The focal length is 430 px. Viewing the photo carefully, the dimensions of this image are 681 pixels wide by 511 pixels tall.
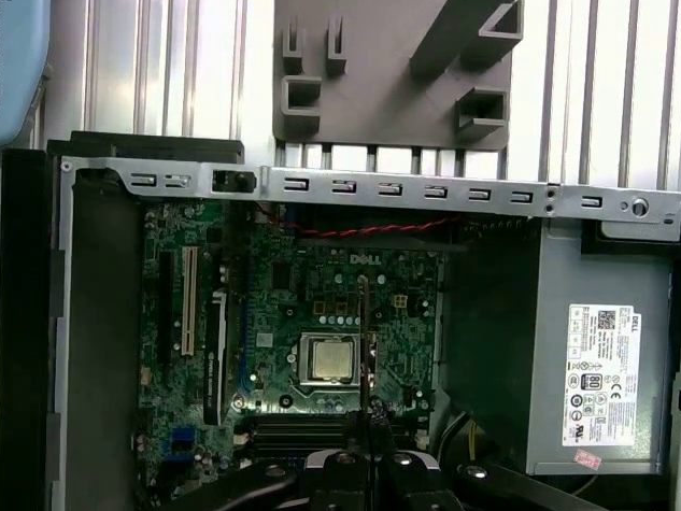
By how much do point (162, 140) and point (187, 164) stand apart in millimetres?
44

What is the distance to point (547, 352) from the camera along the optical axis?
0.742ft

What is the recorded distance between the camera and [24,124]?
31.6 centimetres

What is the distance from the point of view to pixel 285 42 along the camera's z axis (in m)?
0.339

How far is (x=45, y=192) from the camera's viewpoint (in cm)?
18.7

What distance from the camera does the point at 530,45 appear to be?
38.1 cm

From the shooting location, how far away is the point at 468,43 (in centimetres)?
34.6

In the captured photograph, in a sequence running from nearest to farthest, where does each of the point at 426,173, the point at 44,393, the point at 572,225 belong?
the point at 44,393 → the point at 572,225 → the point at 426,173

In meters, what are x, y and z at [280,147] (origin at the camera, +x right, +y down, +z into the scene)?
(-0.051, -0.091, 0.363)

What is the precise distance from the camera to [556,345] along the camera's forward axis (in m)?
0.226

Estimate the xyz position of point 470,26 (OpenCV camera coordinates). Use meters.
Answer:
(0.086, -0.152, 0.282)

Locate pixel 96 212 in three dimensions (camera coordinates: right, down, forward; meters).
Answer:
(-0.143, -0.025, 0.248)

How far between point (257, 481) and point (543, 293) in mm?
182

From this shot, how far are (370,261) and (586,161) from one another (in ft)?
0.728

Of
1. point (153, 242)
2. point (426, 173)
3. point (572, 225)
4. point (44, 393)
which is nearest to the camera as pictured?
point (44, 393)

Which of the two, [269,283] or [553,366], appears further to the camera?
[269,283]

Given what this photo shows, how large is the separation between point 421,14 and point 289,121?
0.505 feet

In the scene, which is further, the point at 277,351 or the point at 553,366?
the point at 277,351

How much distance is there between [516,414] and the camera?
0.784ft

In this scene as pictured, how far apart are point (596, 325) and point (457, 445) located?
0.191 metres

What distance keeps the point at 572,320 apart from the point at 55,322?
0.258 meters

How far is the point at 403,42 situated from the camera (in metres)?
0.366

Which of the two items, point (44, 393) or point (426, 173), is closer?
point (44, 393)
